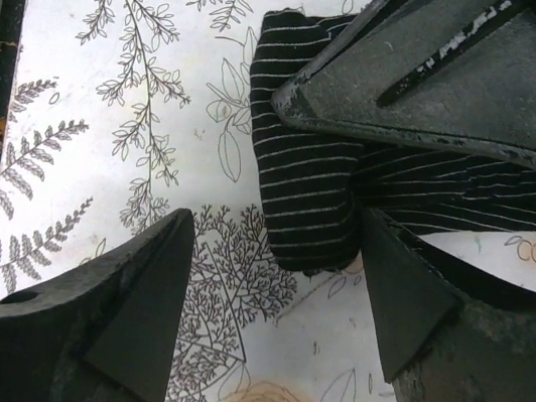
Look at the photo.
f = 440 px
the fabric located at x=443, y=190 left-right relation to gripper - right
